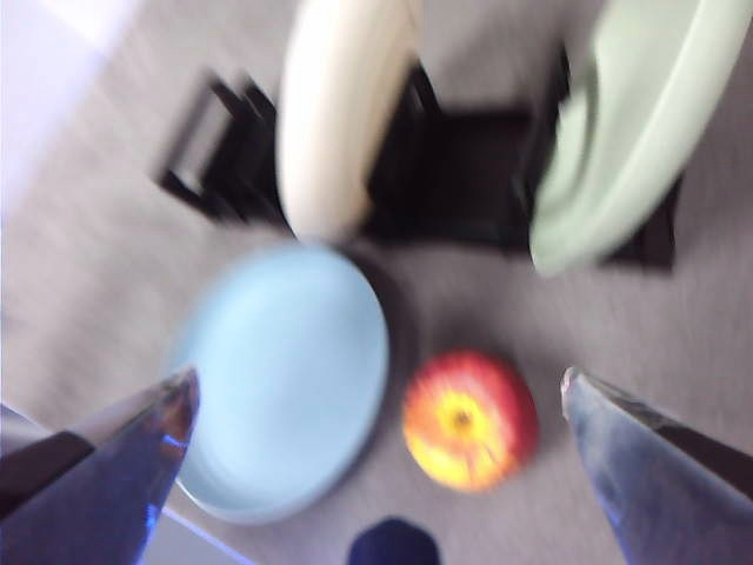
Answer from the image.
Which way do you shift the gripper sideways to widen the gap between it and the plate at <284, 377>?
Right.
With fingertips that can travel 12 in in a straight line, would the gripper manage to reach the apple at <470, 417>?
Yes.
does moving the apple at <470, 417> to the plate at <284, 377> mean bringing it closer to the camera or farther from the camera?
Farther.
